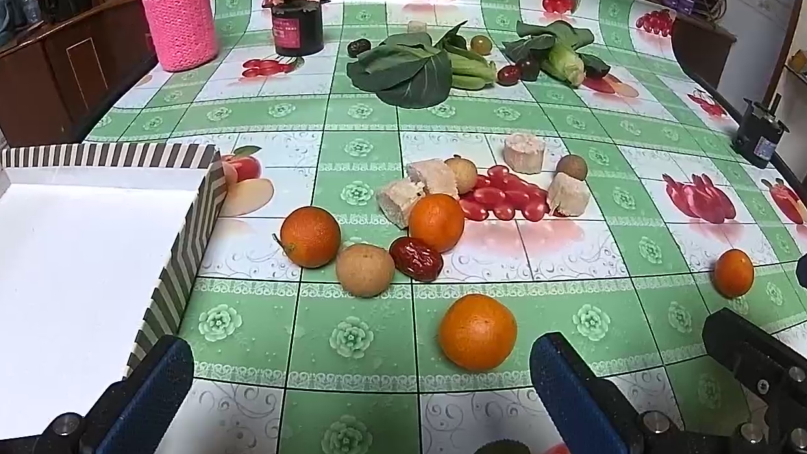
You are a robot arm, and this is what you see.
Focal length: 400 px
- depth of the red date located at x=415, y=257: 19.5 centimeters
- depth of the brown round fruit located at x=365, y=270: 18.5 centimeters
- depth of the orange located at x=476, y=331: 15.3 centimeters
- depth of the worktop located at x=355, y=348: 17.9 centimeters
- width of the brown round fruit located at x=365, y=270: 2.8 centimeters
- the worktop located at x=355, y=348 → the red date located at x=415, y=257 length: 5.3 centimeters
